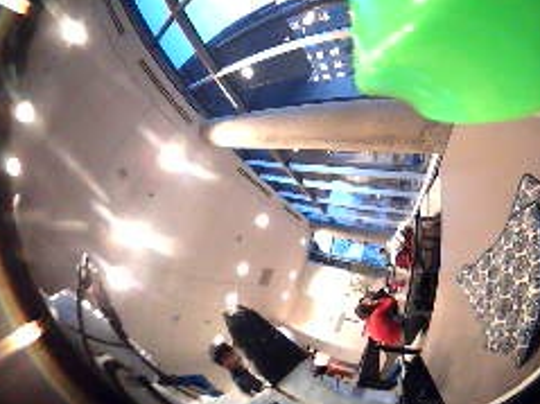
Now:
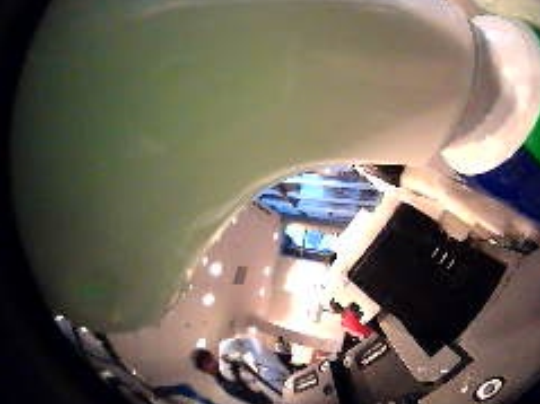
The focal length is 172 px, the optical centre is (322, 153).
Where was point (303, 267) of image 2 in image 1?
[329, 274]
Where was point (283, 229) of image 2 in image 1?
[311, 235]
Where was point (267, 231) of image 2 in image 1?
[295, 236]
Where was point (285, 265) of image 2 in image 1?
[311, 270]
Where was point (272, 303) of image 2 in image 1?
[295, 307]
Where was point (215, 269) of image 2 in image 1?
[242, 269]
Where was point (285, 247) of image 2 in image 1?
[312, 252]
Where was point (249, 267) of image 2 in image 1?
[275, 269]
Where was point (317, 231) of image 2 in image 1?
[344, 238]
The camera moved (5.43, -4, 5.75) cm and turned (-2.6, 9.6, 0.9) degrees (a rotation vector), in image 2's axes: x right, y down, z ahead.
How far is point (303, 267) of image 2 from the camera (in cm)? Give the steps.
In image 1: (329, 274)
Lens distortion: too large to triangulate
Estimated depth: about 554.6 cm
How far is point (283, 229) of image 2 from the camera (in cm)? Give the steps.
In image 1: (311, 235)
Lens distortion: small
Corrected for the turn = (311, 235) rotated by (2.6, -9.6, -0.9) degrees = (283, 228)
Disparity in y = 228 - 229 = -1 px, too small to triangulate
Estimated depth: about 639.7 cm
